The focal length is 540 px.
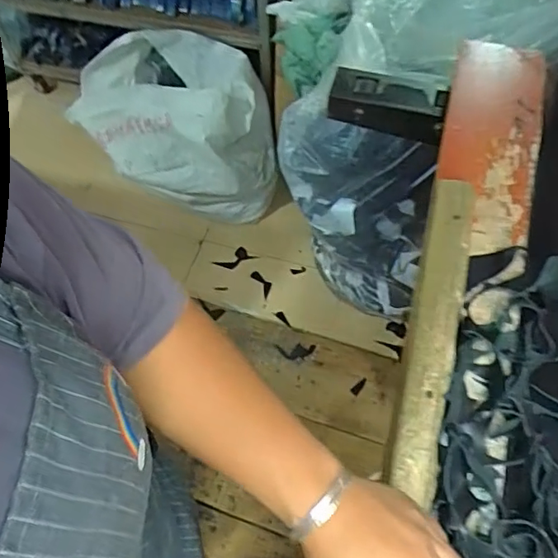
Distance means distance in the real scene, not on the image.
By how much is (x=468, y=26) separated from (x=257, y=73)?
2.842 feet

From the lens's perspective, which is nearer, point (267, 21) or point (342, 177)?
point (342, 177)

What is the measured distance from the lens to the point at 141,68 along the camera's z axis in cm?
162.1

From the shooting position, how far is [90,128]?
1495 mm

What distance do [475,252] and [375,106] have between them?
0.891ft

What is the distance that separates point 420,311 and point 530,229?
0.20 metres

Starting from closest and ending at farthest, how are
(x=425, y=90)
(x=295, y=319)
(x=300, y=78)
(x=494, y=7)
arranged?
(x=425, y=90) < (x=494, y=7) < (x=300, y=78) < (x=295, y=319)

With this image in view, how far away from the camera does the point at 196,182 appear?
1.56 m

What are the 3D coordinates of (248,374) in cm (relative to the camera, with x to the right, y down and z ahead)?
(-2.2, 7.0, 39.5)

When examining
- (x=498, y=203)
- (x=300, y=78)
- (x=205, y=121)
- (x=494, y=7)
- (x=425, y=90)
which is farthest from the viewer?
(x=205, y=121)

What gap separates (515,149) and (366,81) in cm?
22.6

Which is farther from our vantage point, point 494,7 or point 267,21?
point 267,21

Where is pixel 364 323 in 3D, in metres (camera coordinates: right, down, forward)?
(0.259, 0.137, 1.635)

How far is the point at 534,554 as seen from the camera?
41.6 cm

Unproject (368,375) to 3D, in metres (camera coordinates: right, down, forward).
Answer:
(0.241, 0.259, 1.451)

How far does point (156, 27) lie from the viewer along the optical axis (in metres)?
1.49

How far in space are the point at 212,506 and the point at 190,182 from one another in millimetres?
874

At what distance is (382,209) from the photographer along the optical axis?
3.193 ft

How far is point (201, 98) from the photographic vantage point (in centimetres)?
145.6

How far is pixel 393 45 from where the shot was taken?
0.94 metres

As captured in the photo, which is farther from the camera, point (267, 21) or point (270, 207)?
point (270, 207)

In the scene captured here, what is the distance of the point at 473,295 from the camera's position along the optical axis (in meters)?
0.54

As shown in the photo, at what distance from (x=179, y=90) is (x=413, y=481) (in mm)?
1264
